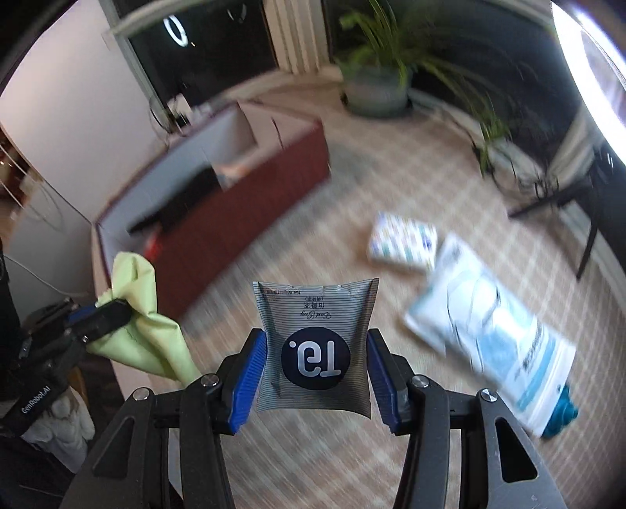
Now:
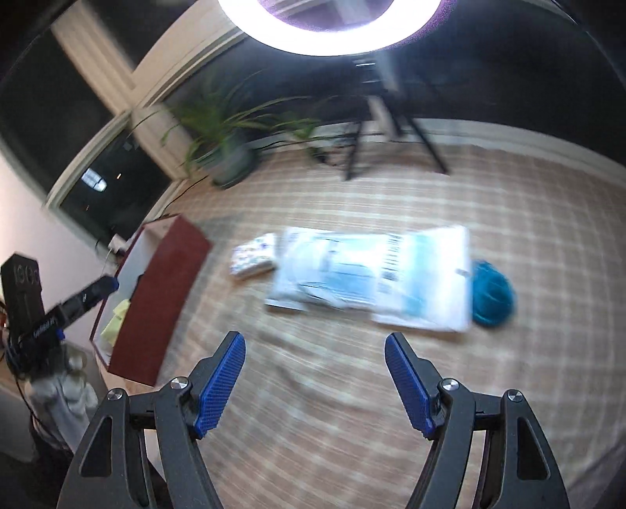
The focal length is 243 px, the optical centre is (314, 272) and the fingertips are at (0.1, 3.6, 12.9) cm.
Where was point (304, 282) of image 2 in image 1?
[460, 323]
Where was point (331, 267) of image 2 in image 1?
[489, 325]
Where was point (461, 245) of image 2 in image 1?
[568, 364]
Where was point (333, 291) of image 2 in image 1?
[480, 350]
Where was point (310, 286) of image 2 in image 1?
[464, 331]
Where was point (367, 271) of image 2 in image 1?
[514, 350]
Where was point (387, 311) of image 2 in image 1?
[508, 396]
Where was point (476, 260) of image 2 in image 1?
[564, 379]
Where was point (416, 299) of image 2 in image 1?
[529, 397]
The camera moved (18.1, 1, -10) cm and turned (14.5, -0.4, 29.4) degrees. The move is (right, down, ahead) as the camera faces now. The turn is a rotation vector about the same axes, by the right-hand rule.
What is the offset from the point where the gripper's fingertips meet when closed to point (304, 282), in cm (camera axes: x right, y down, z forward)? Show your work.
Match in image 1: (460, 323)
Lens distortion: too large to triangulate
Depth by eye ≈ 30.0 cm
Right of the camera = (x - centre x) * depth / focal length = (304 - 314) * 30.0 / 243 = -1.2 cm
Down from the camera = (y - centre y) * depth / focal length = (282 - 272) * 30.0 / 243 = 1.2 cm
From the fingertips = (right, down, depth) - fingertips = (-1.2, 1.2, 30.0) - (0.1, 3.6, 12.9) = (-1.3, -2.4, 17.1) cm
If I closed now, would that point be between the fingertips? no
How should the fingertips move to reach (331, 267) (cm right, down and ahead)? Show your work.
Match in image 1: (489, 325)
Lens distortion: too large to triangulate
Depth by eye ≈ 29.2 cm
Right of the camera = (x - centre x) * depth / focal length = (331 - 314) * 29.2 / 243 = 2.0 cm
Down from the camera = (y - centre y) * depth / focal length = (267 - 272) * 29.2 / 243 = -0.6 cm
From the fingertips = (right, down, depth) - fingertips = (2.0, -0.6, 29.2) - (0.1, 3.6, 12.9) = (1.9, -4.2, 16.3) cm
If I closed now, would that point be between the fingertips? no
